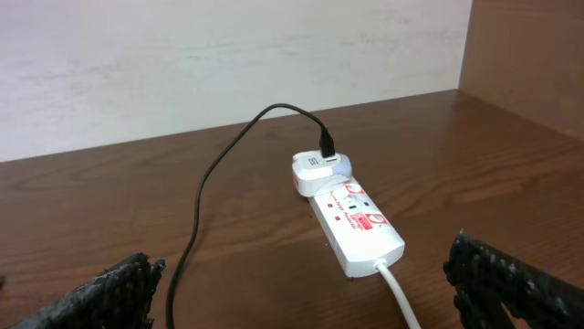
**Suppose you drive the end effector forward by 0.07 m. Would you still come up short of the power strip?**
Yes.

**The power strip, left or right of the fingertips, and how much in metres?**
Right by 0.075 m.

